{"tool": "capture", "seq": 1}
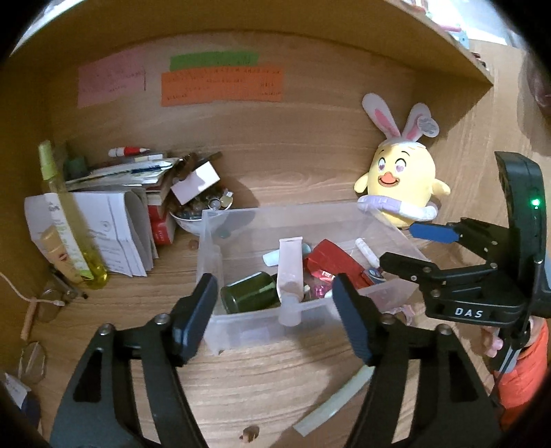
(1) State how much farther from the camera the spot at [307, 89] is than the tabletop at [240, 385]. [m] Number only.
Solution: 0.166
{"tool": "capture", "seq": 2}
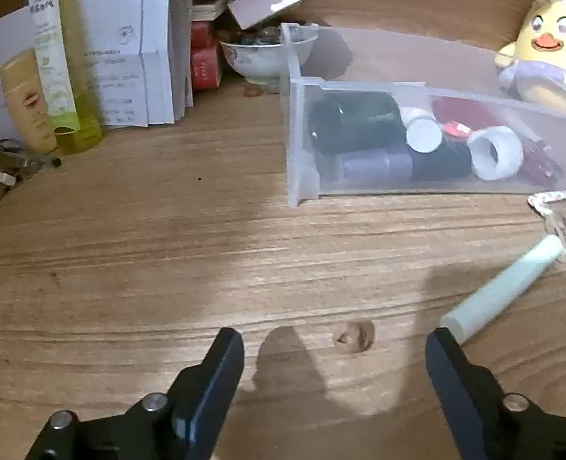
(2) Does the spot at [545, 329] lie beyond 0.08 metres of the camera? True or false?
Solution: true
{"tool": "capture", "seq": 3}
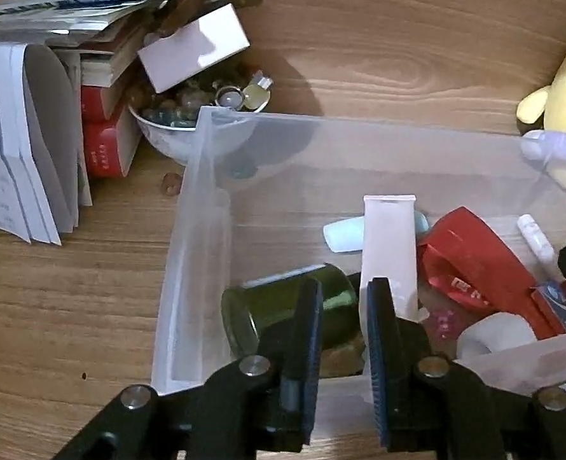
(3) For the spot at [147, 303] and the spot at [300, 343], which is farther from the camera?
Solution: spot at [147, 303]
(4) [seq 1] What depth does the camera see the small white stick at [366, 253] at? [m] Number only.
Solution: 0.308
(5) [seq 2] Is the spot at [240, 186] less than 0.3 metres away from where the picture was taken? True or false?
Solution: true
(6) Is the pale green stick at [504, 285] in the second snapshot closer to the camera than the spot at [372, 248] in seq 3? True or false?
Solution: true
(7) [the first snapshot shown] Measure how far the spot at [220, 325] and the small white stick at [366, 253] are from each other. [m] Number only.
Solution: 0.248
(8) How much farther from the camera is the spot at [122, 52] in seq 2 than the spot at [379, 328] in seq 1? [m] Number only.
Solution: 0.172
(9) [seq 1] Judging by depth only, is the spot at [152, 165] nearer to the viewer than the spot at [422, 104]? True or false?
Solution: true
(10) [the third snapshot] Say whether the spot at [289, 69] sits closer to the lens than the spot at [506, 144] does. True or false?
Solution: false
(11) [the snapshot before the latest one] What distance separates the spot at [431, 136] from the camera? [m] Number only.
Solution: 0.179
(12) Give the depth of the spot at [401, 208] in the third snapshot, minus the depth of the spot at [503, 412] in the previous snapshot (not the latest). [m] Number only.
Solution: 0.173
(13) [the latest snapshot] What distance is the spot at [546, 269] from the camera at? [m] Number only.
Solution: 0.231
